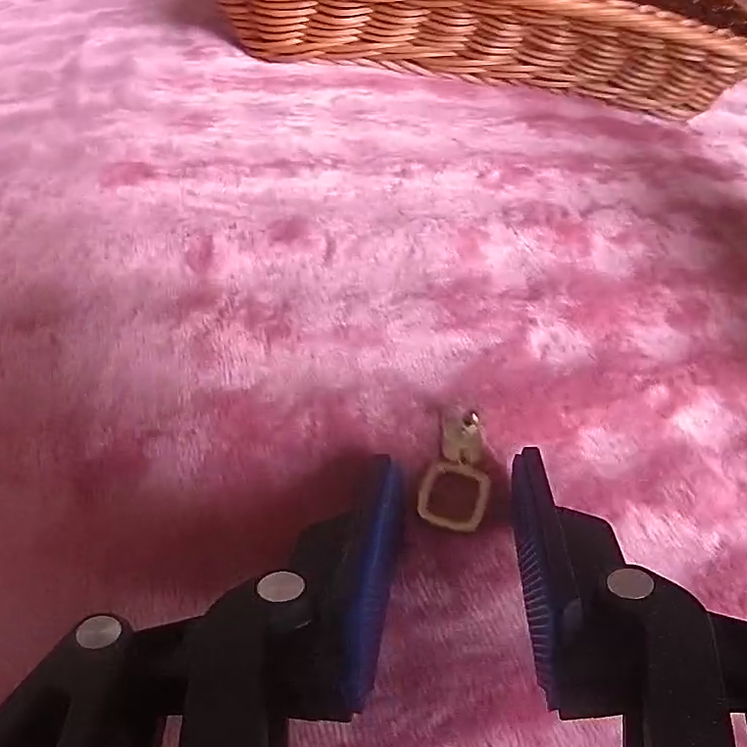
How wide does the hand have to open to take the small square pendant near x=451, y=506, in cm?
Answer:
1.3 centimetres
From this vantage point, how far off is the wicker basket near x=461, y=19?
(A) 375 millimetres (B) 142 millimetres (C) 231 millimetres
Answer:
(C)
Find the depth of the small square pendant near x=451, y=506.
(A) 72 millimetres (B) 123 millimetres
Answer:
(B)
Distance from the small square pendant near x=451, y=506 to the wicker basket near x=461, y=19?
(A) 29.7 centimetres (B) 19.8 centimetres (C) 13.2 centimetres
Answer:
(B)
